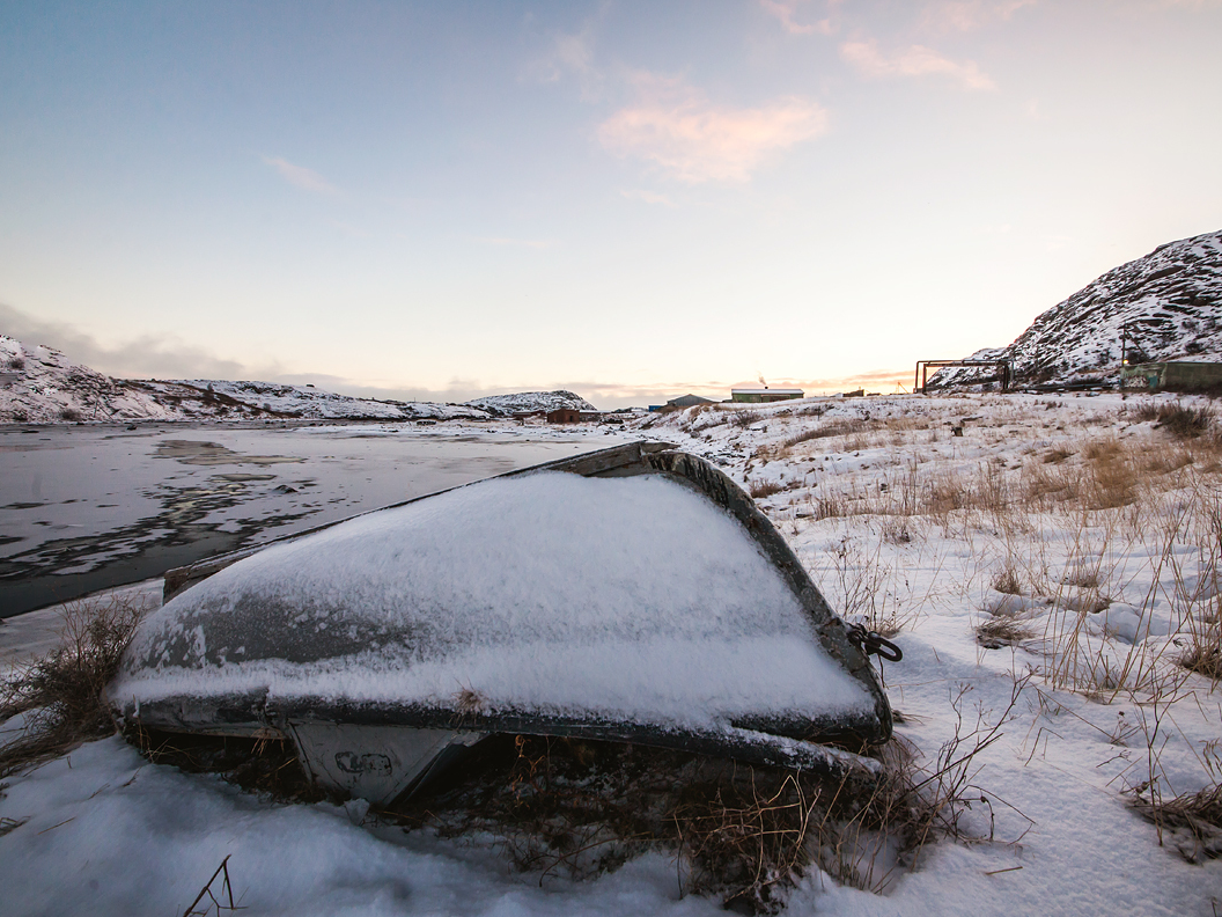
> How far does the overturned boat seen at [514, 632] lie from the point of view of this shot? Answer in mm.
2000 mm
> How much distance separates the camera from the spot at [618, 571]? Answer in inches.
83.8 in
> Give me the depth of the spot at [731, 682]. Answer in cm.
194.5 cm
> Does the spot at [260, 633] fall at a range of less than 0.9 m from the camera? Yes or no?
no
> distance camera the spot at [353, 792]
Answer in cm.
205.7 cm
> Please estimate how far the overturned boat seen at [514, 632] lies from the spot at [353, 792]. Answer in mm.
788 mm
